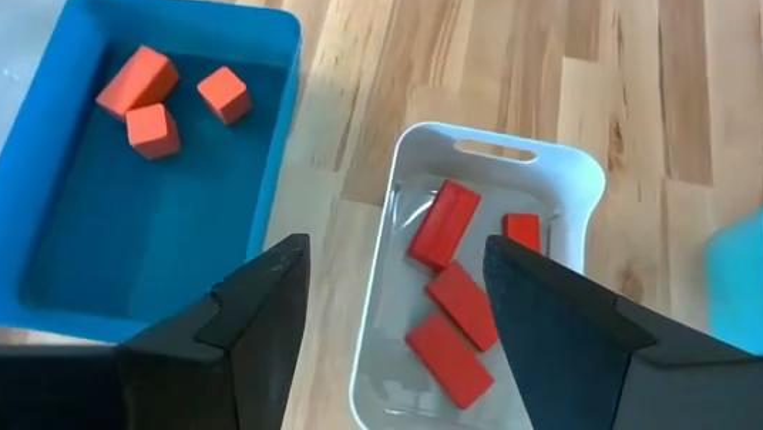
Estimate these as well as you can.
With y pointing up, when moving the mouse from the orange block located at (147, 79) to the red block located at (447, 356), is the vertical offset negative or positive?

Negative

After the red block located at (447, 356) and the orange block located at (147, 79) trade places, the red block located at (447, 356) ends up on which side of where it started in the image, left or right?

Left

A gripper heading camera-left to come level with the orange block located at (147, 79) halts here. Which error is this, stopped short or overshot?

Stopped short

